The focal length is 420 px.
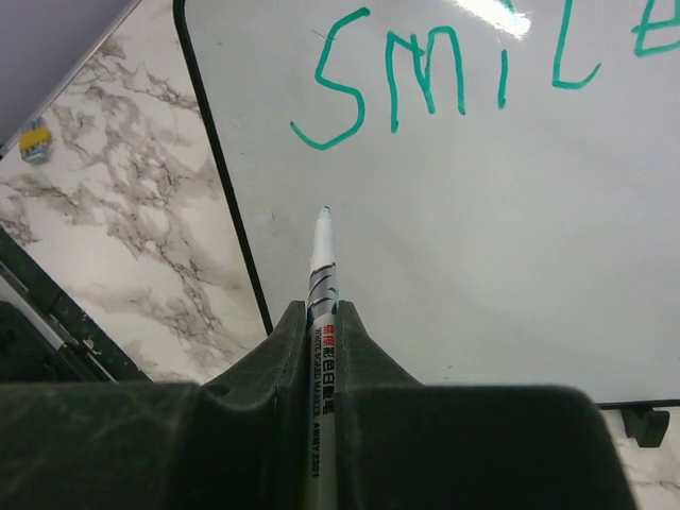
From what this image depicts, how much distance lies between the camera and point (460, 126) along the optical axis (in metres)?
0.216

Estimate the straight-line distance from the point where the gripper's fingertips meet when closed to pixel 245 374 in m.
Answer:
0.065

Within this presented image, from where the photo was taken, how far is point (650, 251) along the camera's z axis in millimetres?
235

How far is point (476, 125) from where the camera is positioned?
0.706 feet

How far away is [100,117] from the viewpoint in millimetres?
455

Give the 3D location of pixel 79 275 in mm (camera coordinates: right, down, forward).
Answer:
(-263, 18, 412)

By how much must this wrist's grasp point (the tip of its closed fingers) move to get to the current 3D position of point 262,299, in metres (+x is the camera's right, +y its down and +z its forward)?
(-0.046, 0.008, 0.124)

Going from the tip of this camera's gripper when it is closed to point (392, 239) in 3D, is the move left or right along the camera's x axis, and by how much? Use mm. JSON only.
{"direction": "right", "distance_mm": 35}

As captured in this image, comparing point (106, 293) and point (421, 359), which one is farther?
point (106, 293)

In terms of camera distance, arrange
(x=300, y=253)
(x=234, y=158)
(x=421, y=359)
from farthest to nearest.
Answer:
(x=421, y=359) > (x=300, y=253) > (x=234, y=158)

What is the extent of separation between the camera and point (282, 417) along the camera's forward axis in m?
0.072

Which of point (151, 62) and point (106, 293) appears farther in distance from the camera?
point (151, 62)

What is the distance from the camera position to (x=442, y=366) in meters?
0.282

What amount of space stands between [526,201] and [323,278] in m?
0.143

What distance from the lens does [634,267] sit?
24.0cm

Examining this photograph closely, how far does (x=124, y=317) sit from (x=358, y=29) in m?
0.332

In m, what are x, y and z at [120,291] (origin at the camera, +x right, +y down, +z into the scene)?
(-0.214, 0.033, 0.399)

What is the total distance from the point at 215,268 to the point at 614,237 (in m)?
0.313

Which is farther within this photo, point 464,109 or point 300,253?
point 300,253

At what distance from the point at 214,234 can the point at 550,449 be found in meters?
0.390

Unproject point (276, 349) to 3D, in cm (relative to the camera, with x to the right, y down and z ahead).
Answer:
(-1.6, 2.2, 10.0)

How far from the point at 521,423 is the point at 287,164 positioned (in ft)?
0.706

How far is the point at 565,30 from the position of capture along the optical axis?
19.3 centimetres

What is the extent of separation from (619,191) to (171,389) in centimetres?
25.2

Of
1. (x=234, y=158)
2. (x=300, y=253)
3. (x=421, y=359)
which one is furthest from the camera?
(x=421, y=359)

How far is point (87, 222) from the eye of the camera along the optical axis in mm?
425

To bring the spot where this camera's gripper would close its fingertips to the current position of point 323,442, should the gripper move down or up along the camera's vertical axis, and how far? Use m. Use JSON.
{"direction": "down", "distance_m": 0.020}
